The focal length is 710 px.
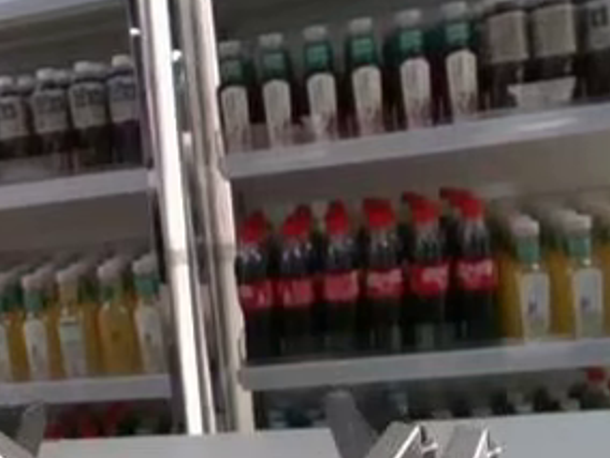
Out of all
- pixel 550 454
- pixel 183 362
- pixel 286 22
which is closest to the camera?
pixel 550 454

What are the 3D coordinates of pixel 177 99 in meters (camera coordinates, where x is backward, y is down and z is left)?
(-1.125, -0.204, 0.206)

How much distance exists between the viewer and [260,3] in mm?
1435

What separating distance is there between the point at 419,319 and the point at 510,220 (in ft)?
0.702

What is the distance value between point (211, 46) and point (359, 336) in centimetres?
54.2

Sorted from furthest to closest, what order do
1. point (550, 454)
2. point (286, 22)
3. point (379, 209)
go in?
point (286, 22) → point (379, 209) → point (550, 454)

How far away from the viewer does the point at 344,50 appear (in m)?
1.232

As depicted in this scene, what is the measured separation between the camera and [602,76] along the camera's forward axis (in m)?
1.213

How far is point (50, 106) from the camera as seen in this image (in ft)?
4.050

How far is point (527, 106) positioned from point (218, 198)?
513mm

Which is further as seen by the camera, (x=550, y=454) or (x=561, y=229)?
(x=561, y=229)

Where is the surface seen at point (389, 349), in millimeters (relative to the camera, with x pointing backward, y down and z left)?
(-1203, 197, -132)

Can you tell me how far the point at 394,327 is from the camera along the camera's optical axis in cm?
119.9

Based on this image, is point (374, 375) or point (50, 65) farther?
point (50, 65)

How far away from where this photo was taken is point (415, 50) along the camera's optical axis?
121.3 cm

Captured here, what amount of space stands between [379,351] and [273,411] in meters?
0.273

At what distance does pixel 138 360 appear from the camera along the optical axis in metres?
1.215

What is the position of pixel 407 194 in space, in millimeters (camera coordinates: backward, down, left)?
(-1419, -64, -185)

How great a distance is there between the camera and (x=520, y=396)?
4.479 ft

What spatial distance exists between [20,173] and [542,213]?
90.5 centimetres

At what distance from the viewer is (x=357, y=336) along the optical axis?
1209 millimetres

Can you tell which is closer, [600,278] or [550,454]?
[550,454]

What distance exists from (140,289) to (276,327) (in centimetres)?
24.3
